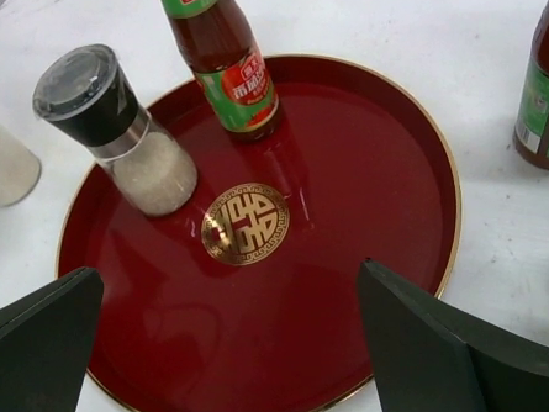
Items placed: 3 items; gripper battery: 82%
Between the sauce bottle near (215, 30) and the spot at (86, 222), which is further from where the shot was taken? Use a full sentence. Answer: Looking at the spot at (86, 222) and the sauce bottle near (215, 30), the one further back is the spot at (86, 222).
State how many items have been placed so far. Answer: 3 items have been placed so far.
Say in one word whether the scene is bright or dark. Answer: Bright
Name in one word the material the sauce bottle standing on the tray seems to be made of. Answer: Glass
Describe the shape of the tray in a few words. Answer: Round with a raised rim
